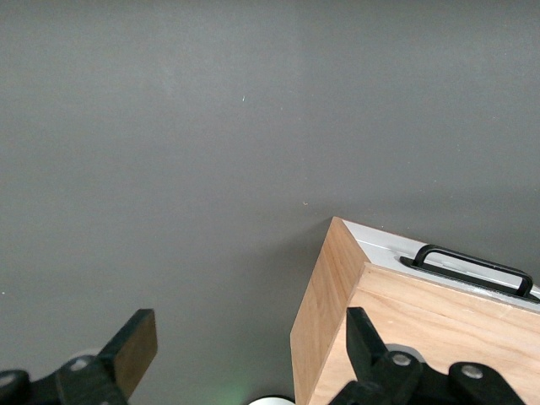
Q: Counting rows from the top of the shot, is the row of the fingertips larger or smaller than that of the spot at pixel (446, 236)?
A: The row number is larger for the fingertips.
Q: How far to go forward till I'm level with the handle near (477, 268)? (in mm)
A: Approx. 305mm.
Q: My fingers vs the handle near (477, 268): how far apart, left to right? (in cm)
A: Close to 30.7cm right.
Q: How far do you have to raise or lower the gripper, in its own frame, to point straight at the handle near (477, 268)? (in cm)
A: Go 5.6cm down.
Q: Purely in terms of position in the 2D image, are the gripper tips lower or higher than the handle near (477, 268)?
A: In the 2D image, the gripper tips appear lower than the handle near (477, 268).
